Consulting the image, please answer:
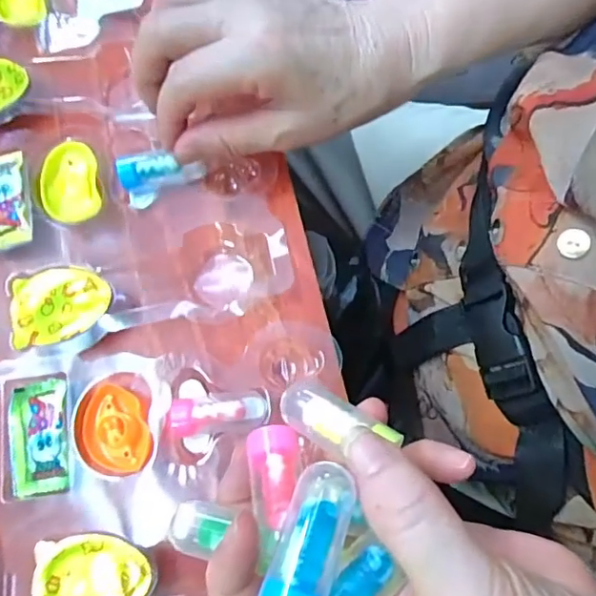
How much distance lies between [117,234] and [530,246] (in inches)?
8.61

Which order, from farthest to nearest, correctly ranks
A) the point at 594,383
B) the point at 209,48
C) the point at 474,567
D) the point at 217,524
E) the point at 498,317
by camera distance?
the point at 498,317 > the point at 209,48 > the point at 594,383 > the point at 217,524 > the point at 474,567

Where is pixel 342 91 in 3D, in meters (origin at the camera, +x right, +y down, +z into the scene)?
(0.021, -0.099, 0.261)

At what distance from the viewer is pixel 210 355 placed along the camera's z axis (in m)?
0.288

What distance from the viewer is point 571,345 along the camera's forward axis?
22.0 cm

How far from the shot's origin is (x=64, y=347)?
0.270 m

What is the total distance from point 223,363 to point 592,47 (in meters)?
0.254

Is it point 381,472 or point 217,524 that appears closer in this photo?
point 381,472

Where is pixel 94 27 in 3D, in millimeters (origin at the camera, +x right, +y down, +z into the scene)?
(-128, -171, 342)

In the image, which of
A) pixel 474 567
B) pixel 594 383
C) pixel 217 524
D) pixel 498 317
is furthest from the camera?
pixel 498 317

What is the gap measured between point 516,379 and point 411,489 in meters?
0.145

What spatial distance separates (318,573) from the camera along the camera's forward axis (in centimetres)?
15.3

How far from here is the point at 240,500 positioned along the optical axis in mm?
202

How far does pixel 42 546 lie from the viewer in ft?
0.811

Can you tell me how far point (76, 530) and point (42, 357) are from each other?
0.085 metres

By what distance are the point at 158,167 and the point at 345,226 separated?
0.768ft

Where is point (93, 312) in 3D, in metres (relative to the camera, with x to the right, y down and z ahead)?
(-0.104, 0.007, 0.274)

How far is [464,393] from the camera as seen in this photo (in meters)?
0.315

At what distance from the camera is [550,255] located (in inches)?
9.08

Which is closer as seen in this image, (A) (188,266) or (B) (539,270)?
(B) (539,270)

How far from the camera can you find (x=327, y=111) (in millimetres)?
265

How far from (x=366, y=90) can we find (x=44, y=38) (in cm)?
21.4

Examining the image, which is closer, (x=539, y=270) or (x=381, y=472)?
(x=381, y=472)
